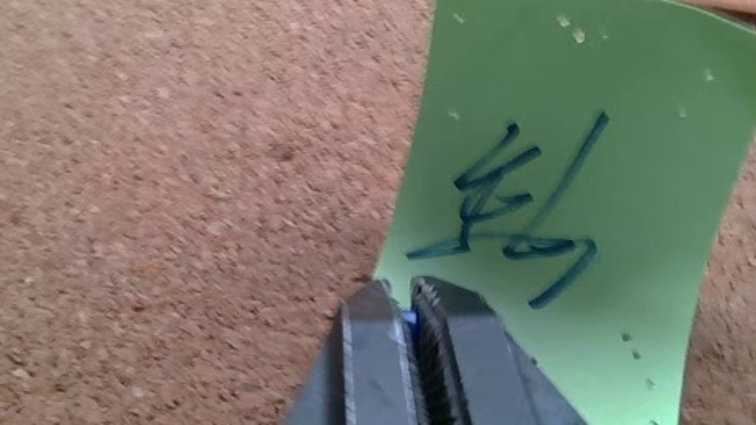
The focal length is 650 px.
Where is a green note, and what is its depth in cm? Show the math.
Pixel: (588, 120)
Opposite edges: (405, 171), (707, 254)
Size in the image = sqrt((707 - 405)^2 + (254 - 171)^2) = 313 px
Real size ≈ 5.1 cm
Depth = focal length * real size / size in the image = 650 * 5.1 / 313 = 10.6 cm
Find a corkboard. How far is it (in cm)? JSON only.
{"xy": [106, 149], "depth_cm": 13.9}
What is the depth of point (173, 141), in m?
0.139
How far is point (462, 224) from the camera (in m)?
0.112
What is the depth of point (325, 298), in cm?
11.2
